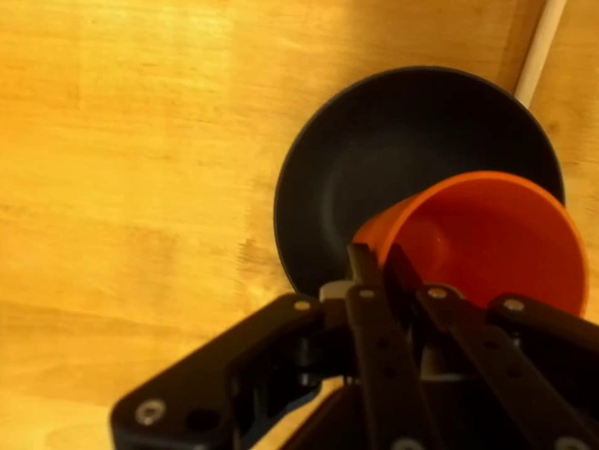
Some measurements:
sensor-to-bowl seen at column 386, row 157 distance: 32.8 centimetres
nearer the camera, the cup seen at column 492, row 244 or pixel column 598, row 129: the cup seen at column 492, row 244
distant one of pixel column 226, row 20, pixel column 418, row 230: pixel column 226, row 20
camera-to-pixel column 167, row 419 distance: 8.2 centimetres
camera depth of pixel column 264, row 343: 10.4 centimetres
